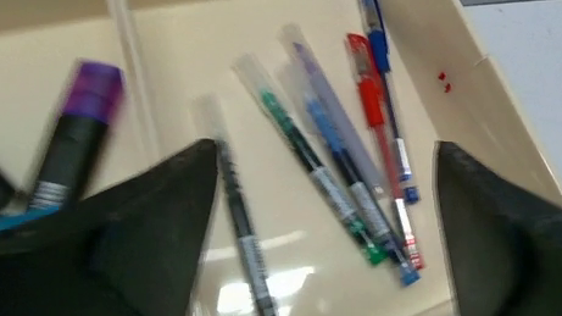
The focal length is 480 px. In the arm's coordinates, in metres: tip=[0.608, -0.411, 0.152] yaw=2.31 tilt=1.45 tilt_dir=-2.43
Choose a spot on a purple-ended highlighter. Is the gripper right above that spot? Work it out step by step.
Purple-ended highlighter: pixel (77, 129)
Where the gripper would land: (281, 247)
Gap right in the picture ≈ -0.108 m
Gap up in the picture ≈ 0.047 m
Picture right, in the arm's axes = (cos(yaw), sin(yaw)) = (cos(2.31), sin(2.31)) = (-0.674, 0.739)
Picture up, in the arm's axes = (-sin(yaw), cos(yaw)) = (-0.739, -0.674)
Move = gap right * picture right + gap up * picture up = -0.108 * (-0.674, 0.739) + 0.047 * (-0.739, -0.674) = (0.038, -0.111) m
Target = tip + move = (0.608, -0.411) + (0.038, -0.111) = (0.646, -0.522) m
Length of the move = sqrt(0.038^2 + (-0.111)^2) = 0.117 m
Lined up (within 0.02 m)? 0.117 >= 0.02, so no
